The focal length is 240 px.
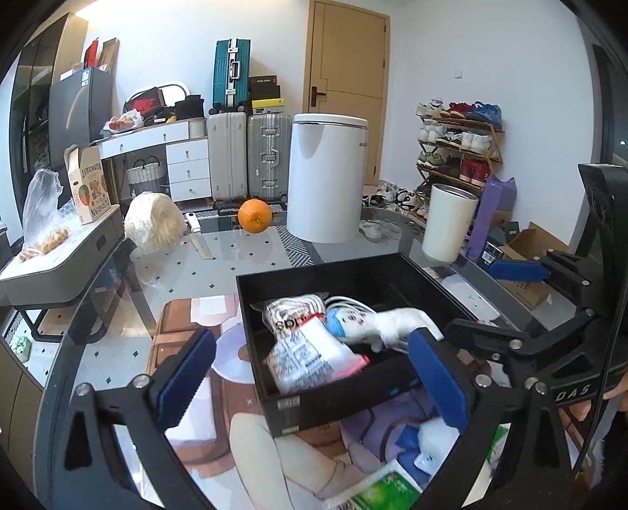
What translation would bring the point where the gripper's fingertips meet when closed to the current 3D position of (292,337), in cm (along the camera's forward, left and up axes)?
(3.6, 1.4, -2.0)

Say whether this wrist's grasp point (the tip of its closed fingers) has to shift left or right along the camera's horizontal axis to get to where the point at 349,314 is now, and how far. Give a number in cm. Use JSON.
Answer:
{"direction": "right", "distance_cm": 3.0}

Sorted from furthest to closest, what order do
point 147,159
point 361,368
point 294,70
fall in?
point 294,70, point 147,159, point 361,368

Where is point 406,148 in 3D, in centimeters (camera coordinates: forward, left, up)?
(206.1, -92.1, 109.6)

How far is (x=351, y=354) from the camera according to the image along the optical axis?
0.14m

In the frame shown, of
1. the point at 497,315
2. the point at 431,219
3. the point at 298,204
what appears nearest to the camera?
the point at 497,315

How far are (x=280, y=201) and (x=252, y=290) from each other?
1832mm

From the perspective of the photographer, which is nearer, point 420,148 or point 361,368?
point 361,368

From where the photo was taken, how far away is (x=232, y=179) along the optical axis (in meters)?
1.75

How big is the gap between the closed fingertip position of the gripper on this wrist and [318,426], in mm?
97

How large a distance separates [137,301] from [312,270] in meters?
0.24

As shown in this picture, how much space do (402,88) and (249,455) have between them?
2701 mm

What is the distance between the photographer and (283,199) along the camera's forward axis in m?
1.94

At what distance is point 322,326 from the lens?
16.5 cm

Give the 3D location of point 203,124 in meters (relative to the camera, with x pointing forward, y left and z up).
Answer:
(1.509, 0.841, 1.045)

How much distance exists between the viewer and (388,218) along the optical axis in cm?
56.4

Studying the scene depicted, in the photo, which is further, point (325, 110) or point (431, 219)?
point (325, 110)

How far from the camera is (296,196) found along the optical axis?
41.3 centimetres

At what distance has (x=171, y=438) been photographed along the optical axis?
125 millimetres

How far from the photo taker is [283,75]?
1.75 meters

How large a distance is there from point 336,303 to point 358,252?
0.639ft

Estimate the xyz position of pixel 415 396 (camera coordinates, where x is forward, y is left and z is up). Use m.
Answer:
(0.177, -0.092, -0.122)

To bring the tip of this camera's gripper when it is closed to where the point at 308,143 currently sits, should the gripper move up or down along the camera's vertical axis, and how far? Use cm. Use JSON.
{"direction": "up", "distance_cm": 21.9}

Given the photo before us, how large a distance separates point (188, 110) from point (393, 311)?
1.95 m

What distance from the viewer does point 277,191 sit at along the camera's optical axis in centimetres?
190.0

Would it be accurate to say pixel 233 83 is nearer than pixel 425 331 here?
No

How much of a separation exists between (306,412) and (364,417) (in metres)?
0.07
